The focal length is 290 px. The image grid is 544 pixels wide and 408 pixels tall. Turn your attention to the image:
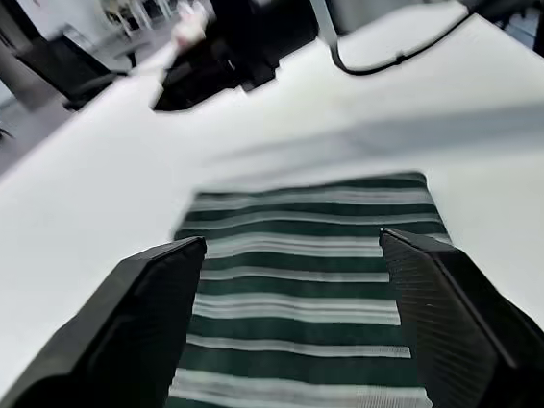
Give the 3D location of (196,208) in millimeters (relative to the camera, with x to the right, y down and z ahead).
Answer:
(-77, 5, 299)

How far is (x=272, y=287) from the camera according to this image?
20.6cm

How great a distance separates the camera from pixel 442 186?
0.233 metres

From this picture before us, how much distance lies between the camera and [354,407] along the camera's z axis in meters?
0.143

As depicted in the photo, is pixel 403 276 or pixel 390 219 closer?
pixel 403 276

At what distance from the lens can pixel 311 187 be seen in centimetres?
27.3

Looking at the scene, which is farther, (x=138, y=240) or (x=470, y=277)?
(x=138, y=240)

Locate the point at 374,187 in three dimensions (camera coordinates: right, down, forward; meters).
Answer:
(0.088, -0.014, 0.253)

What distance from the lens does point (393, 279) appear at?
9.0cm

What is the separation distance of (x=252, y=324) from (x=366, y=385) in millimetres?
77

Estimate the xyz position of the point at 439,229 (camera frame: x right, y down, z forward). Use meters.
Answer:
(0.120, 0.019, 0.207)

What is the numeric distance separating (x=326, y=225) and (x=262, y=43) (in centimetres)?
15.6

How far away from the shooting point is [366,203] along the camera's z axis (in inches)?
9.57

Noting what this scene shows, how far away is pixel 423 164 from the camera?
10.12 inches

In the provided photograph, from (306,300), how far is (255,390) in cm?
6.3

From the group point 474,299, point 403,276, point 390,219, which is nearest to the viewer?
point 474,299

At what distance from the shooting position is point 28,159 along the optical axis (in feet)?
1.803

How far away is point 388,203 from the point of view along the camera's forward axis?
236 mm

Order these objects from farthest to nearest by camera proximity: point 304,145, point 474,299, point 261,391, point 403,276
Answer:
1. point 304,145
2. point 261,391
3. point 403,276
4. point 474,299

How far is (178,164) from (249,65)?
174 millimetres

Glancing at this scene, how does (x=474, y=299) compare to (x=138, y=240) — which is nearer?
(x=474, y=299)

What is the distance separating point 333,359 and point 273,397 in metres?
0.041

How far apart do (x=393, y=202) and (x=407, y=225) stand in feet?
0.085
